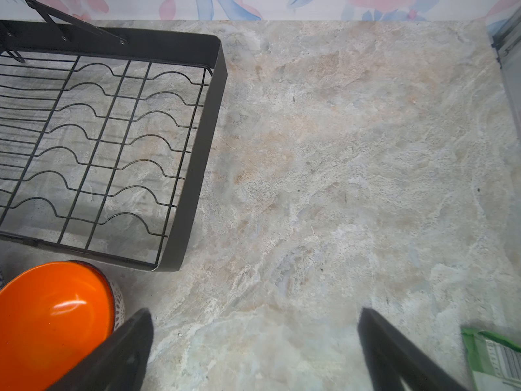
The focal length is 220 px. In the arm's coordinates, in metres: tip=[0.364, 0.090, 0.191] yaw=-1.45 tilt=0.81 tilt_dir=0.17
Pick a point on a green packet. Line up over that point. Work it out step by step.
Green packet: at (506, 367)
Where the gripper would land: (262, 294)
Offset right in the image ≈ 0.233 m
Offset up in the image ≈ -0.058 m
Image right, in the arm's axes = (cos(yaw), sin(yaw)) = (cos(-1.45), sin(-1.45)) = (0.121, -0.993)
Image up, in the arm's axes = (-sin(yaw), cos(yaw)) = (0.993, 0.121)
Move = offset right × image right + offset up × image up = 0.233 × (0.121, -0.993) + (-0.058) × (0.993, 0.121) = (-0.029, -0.238) m
Goal = tip + move = (0.364, 0.090) + (-0.029, -0.238) = (0.335, -0.148) m
Length of the move = √((-0.029)² + (-0.238)²) = 0.240 m
Lined up already (within 0.02 m)? 0.240 ≥ 0.02, so no
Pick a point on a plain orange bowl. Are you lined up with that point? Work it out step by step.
Plain orange bowl: at (48, 319)
Where the gripper would land: (262, 294)
Offset right in the image ≈ -0.223 m
Offset up in the image ≈ -0.020 m
Image right, in the arm's axes = (cos(yaw), sin(yaw)) = (cos(-1.45), sin(-1.45)) = (0.121, -0.993)
Image up, in the arm's axes = (-sin(yaw), cos(yaw)) = (0.993, 0.121)
Move = offset right × image right + offset up × image up = -0.223 × (0.121, -0.993) + (-0.020) × (0.993, 0.121) = (-0.047, 0.219) m
Goal = tip + move = (0.364, 0.090) + (-0.047, 0.219) = (0.317, 0.309) m
Length of the move = √((-0.047)² + 0.219²) = 0.224 m
Lined up (within 0.02 m)? 0.224 ≥ 0.02, so no
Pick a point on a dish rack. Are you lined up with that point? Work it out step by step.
Dish rack: at (89, 108)
Where the gripper would land: (262, 294)
Offset right in the image ≈ -0.268 m
Offset up in the image ≈ 0.255 m
Image right, in the arm's axes = (cos(yaw), sin(yaw)) = (cos(-1.45), sin(-1.45)) = (0.121, -0.993)
Image up, in the arm's axes = (-sin(yaw), cos(yaw)) = (0.993, 0.121)
Move = offset right × image right + offset up × image up = -0.268 × (0.121, -0.993) + 0.255 × (0.993, 0.121) = (0.221, 0.297) m
Goal = tip + move = (0.364, 0.090) + (0.221, 0.297) = (0.585, 0.387) m
Length of the move = √(0.221² + 0.297²) = 0.370 m
Lined up (within 0.02 m)? 0.370 ≥ 0.02, so no
